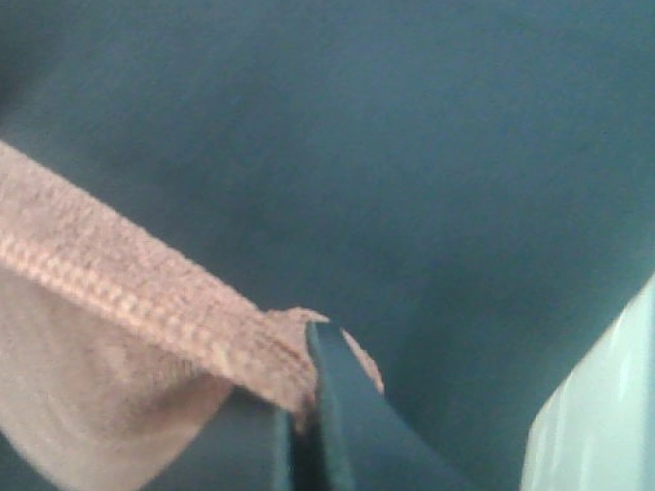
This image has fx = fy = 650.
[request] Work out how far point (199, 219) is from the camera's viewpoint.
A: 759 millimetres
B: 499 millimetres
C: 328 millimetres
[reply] B: 499 millimetres
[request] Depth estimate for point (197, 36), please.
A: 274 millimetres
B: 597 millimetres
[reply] B: 597 millimetres
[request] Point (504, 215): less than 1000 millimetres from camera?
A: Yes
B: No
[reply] A: Yes
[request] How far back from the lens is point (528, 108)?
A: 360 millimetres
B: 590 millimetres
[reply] B: 590 millimetres
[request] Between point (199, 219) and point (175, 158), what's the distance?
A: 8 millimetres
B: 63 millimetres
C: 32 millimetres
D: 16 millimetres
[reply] B: 63 millimetres
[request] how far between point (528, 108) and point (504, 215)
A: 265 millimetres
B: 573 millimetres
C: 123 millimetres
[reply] C: 123 millimetres
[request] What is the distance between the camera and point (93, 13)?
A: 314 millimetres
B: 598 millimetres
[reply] B: 598 millimetres
